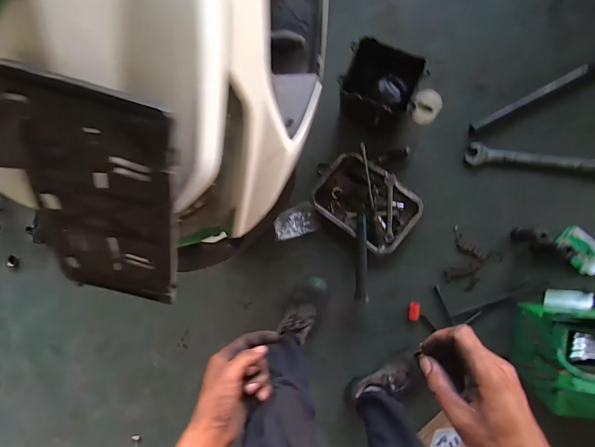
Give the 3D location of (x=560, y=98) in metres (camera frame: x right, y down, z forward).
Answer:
(0.741, -0.353, 0.950)

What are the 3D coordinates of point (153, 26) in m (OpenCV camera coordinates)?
(-0.114, -0.156, 0.267)

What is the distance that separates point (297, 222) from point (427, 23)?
74.4 centimetres

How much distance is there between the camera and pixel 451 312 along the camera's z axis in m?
1.00

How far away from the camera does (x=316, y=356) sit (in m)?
1.09

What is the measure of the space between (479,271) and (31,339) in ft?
4.97

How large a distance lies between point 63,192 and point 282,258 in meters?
0.78

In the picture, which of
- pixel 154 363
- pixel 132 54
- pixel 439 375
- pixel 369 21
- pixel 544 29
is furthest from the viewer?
pixel 154 363

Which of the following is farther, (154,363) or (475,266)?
(154,363)

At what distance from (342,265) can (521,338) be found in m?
0.52

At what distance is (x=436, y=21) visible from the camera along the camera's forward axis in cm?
103.5

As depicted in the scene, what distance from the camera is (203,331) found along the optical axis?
1.11 m

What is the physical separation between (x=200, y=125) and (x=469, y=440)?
374 millimetres

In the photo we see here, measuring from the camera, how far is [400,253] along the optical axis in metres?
1.03

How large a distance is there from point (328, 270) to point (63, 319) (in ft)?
3.08

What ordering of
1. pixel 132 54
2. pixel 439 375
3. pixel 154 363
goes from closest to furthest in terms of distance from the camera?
1. pixel 132 54
2. pixel 439 375
3. pixel 154 363

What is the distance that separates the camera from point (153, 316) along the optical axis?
113.3 centimetres

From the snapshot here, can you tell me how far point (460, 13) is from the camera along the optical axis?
3.224ft

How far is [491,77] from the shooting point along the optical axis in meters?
0.90

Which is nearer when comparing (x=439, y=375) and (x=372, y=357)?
(x=439, y=375)

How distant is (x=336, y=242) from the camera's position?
1029 millimetres

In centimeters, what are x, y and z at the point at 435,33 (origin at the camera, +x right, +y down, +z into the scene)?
(42.0, -57.7, 102.5)
